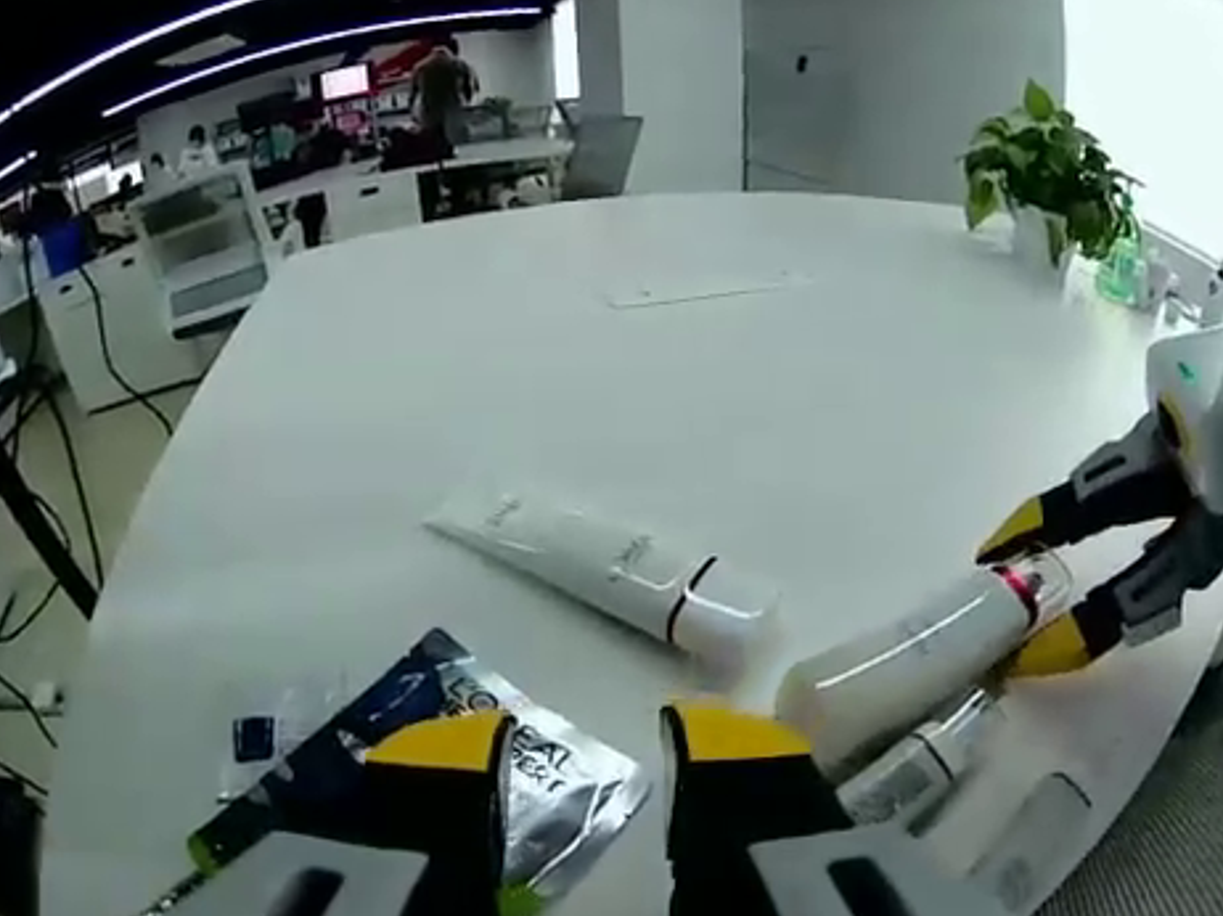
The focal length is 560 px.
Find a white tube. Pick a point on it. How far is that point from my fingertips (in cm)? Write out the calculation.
Where the fingertips would meet: at (554, 672), depth ≈ 12.4 cm
White tube: at (665, 589), depth ≈ 22.8 cm
Forward = object depth − fingertip depth = 22.8 − 12.4 = 10.4 cm
Right of the fingertips ≈ 4.4 cm
Down from the fingertips ≈ 0.5 cm
Total distance = √(forward² + right² + down²) = √(10.4² + 4.4² + 0.5²) = 11.3 cm
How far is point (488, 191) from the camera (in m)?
2.578
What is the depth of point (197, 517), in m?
0.325
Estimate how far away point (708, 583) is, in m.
0.226
